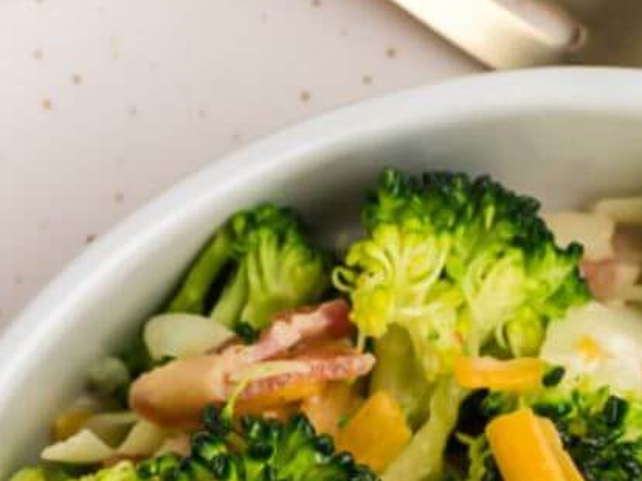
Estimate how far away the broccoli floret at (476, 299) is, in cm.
73.3
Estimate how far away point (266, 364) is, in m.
0.73
